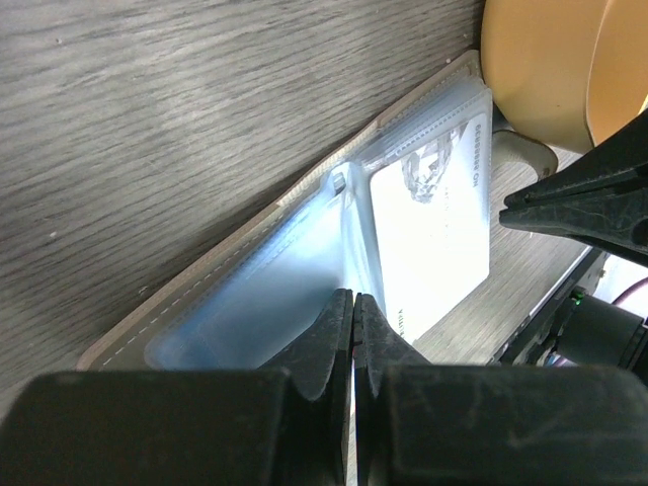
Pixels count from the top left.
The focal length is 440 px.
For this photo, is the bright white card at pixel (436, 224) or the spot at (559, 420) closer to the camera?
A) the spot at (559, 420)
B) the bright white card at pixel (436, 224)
A
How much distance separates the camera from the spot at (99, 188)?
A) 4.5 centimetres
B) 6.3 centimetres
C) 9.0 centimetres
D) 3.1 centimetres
C
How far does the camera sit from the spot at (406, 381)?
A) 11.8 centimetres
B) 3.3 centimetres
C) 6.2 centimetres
B
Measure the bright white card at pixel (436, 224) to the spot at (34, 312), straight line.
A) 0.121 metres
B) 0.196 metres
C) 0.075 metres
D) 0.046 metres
A
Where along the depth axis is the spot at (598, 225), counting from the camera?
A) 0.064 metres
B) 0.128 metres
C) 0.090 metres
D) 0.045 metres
B
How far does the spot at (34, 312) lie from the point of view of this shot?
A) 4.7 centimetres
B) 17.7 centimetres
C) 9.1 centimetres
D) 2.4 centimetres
C
